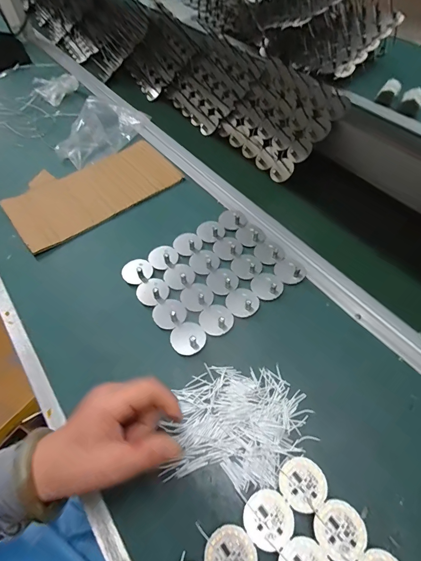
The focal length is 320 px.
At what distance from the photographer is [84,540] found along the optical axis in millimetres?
384

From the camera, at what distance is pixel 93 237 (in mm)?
546

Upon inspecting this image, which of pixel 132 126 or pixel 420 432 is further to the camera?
pixel 132 126

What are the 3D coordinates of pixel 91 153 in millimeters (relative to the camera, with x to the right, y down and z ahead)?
(-250, -266, 682)

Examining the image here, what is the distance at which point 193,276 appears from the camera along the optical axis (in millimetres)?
481

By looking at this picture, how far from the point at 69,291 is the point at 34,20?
124.2cm

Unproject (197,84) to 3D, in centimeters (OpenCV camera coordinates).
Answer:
(-3.0, -45.9, 75.8)

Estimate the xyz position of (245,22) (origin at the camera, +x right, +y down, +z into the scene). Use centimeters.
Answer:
(10.9, -81.5, 102.4)

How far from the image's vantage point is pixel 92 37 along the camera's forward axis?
0.96 m

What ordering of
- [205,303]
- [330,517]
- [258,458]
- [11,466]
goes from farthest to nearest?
[205,303] → [258,458] → [330,517] → [11,466]

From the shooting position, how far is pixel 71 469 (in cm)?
25.7

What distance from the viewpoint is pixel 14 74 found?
93.2 centimetres

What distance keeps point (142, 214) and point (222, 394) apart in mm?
343

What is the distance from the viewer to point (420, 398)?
37.5 cm

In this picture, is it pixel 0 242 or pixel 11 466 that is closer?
pixel 11 466

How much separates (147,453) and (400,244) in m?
0.48

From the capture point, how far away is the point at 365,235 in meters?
0.54

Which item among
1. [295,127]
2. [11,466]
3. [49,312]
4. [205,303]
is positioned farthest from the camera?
[295,127]

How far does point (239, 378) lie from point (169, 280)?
0.17 metres

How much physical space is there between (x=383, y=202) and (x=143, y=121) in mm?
541

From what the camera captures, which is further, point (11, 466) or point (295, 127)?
point (295, 127)

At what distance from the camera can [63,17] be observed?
3.446 ft

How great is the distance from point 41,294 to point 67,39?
3.170 ft
